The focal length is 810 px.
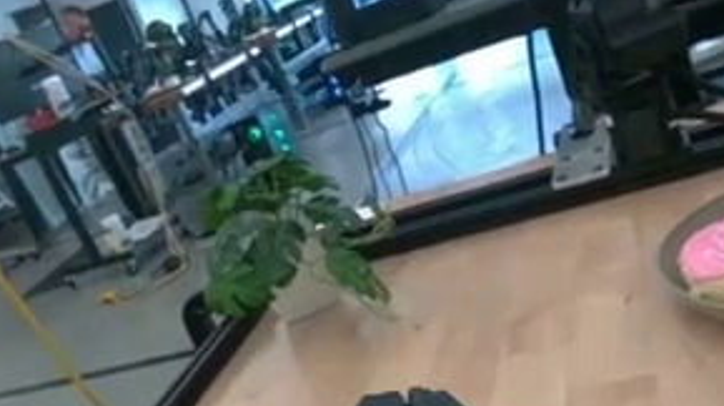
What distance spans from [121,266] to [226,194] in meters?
4.248

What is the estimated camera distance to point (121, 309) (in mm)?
4013

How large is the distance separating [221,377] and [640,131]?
41.5cm

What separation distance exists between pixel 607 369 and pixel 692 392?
0.189ft

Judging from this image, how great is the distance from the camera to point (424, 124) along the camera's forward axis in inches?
132.84

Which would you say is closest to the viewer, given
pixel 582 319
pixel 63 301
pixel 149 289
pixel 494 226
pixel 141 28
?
pixel 582 319

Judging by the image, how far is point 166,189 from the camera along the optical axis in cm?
480.1

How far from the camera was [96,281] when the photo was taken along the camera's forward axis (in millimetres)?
4670

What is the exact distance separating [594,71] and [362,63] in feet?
2.170

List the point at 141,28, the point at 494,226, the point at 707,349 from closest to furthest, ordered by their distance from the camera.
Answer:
the point at 707,349 < the point at 494,226 < the point at 141,28

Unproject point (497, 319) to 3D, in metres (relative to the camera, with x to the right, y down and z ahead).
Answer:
(0.097, 0.085, 0.589)

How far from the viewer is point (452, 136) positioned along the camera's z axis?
323.8 cm

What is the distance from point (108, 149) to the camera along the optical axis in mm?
4784

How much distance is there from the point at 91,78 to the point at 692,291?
15.646 feet

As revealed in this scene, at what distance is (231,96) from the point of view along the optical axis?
16.161ft

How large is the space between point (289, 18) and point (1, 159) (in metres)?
1.926

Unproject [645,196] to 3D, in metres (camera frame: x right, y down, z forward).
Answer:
(0.237, -0.004, 0.696)

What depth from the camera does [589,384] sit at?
0.469 metres

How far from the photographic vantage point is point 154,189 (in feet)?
15.680

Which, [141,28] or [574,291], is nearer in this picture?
[574,291]

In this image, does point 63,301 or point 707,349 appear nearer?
point 707,349

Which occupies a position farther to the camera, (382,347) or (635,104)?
(635,104)

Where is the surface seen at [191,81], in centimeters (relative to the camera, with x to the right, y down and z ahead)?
(-103.1, -72.5, 490.8)
